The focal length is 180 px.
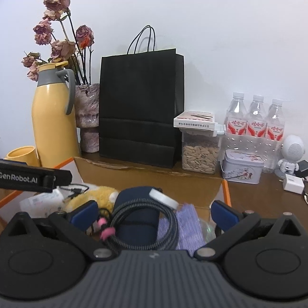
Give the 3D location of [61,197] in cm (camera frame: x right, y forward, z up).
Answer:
(-14.6, 24.6, -6.7)

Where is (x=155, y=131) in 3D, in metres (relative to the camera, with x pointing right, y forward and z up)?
(0.003, 0.483, 0.063)

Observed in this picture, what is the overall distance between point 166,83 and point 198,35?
0.718 feet

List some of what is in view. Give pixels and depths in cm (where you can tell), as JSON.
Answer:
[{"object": "navy pouch", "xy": [137, 197], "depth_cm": 24.1}, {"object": "braided cable", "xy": [142, 227]}, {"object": "white round cap", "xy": [163, 199], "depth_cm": 20.4}, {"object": "purple cloth", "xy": [189, 225], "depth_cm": 19.2}]

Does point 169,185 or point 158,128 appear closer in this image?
point 169,185

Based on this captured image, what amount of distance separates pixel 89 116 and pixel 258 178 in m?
0.54

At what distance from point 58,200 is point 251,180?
0.44 m

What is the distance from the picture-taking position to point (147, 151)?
50.7 centimetres

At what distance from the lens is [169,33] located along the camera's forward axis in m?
0.48

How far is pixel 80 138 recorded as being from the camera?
0.60 m

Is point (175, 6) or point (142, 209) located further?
point (175, 6)

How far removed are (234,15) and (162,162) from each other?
1.721 feet

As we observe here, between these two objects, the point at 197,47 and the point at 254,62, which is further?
the point at 197,47

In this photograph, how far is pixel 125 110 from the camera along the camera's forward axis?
1.652 ft

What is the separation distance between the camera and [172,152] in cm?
48.0

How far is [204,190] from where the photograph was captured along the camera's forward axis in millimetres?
308

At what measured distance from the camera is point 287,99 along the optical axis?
41.4cm

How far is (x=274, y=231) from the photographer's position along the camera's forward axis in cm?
6.1
